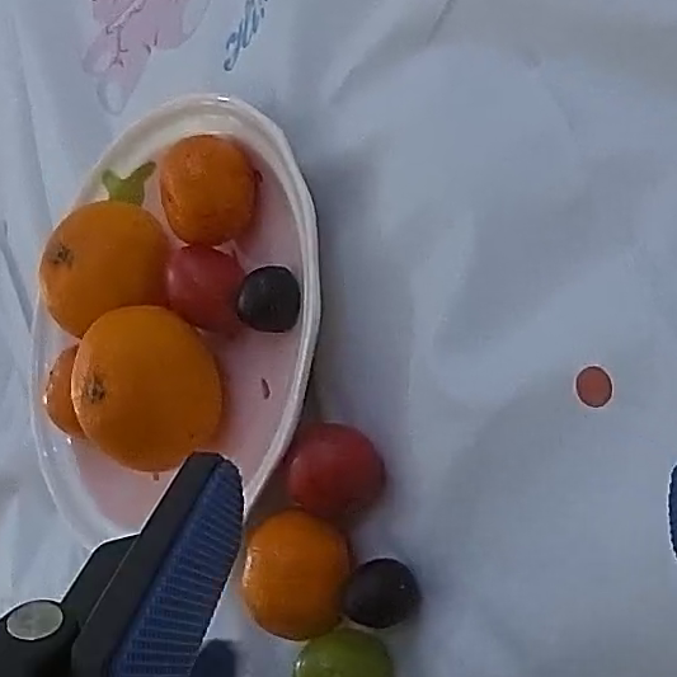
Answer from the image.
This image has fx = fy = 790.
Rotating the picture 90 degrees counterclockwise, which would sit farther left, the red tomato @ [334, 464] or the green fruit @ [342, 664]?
the red tomato
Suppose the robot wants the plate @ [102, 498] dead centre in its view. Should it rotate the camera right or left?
left
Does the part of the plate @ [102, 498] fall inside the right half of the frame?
no
